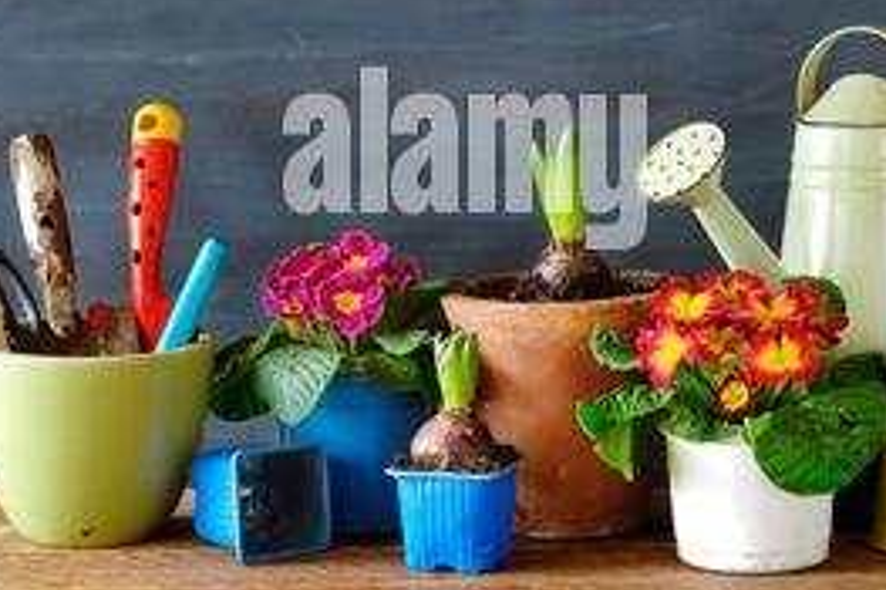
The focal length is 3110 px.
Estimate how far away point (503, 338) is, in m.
1.963
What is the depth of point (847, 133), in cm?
200.0
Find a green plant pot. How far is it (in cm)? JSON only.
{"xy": [85, 439], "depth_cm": 193.4}
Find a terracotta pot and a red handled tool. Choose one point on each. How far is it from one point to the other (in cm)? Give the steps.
Terracotta pot: at (547, 406), depth ≈ 196.6 cm
Red handled tool: at (153, 210), depth ≈ 201.4 cm
Offset across the image ≈ 28.2 cm
Depth offset = 201.4 − 196.6 = 4.8 cm
Straight-line distance = √(offset across the image² + depth offset²) = √(28.2² + 4.8²) = 28.6 cm
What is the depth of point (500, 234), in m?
2.175
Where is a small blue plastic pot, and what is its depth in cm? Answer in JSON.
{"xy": [362, 450], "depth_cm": 200.1}
